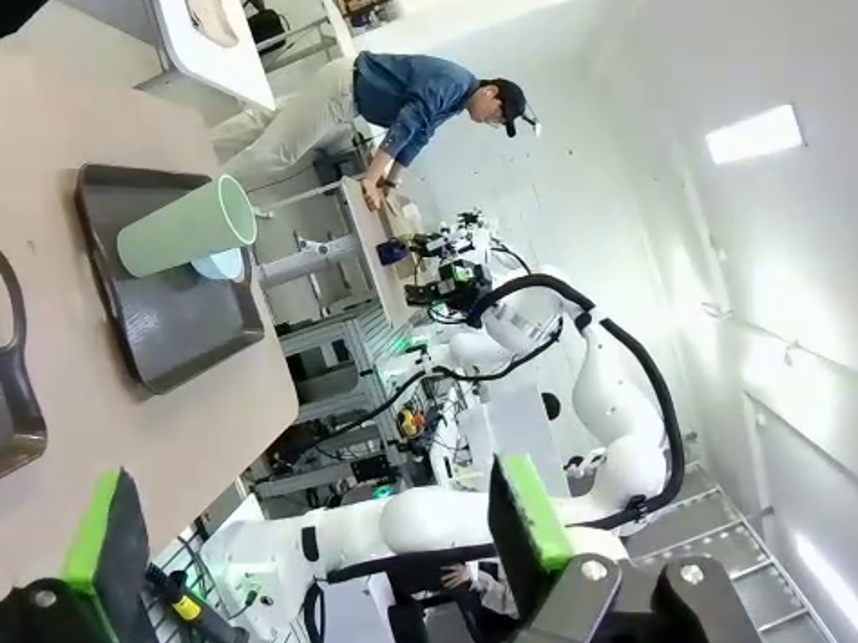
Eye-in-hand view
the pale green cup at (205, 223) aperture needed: 2.7in
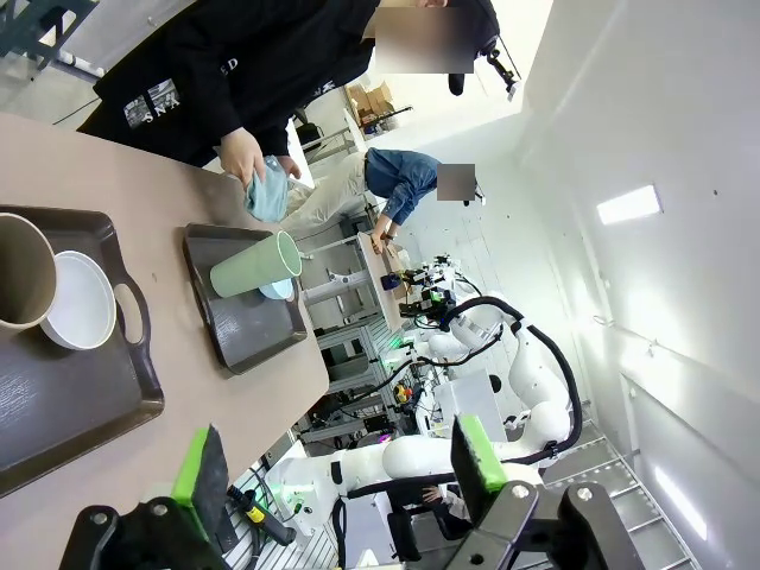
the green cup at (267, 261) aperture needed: 2.8in
